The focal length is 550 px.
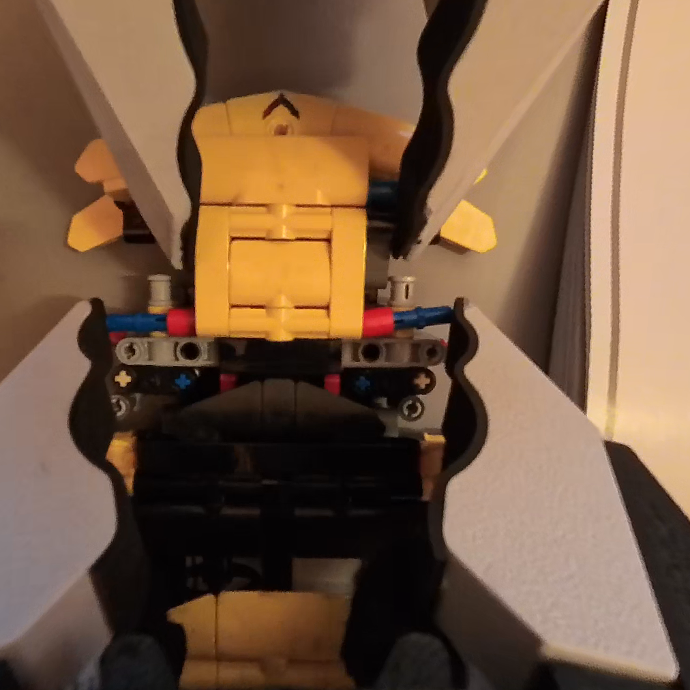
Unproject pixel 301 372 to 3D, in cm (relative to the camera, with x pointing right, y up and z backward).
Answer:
(-1.2, -0.7, -13.8)

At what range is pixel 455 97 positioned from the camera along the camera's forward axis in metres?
0.099

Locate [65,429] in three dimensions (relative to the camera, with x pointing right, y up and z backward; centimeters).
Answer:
(-4.6, -1.4, -8.4)

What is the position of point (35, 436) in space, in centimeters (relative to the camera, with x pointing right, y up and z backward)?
(-5.1, -1.5, -8.3)

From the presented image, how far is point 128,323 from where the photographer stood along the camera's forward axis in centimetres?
13.4

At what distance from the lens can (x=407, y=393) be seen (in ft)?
0.493

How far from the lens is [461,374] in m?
0.106

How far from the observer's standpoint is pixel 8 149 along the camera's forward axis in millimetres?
155

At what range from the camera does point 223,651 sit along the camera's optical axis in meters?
0.114

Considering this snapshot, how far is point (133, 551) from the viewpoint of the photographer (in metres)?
0.073

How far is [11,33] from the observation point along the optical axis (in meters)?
0.150

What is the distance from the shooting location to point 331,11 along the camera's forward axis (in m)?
0.159
